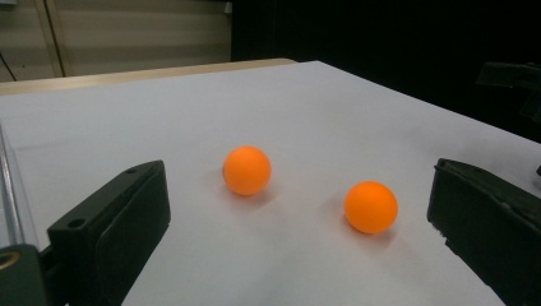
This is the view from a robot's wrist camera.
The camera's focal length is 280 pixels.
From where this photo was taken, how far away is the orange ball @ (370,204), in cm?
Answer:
approximately 20.1 cm
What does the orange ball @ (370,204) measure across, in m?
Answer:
approximately 0.038 m
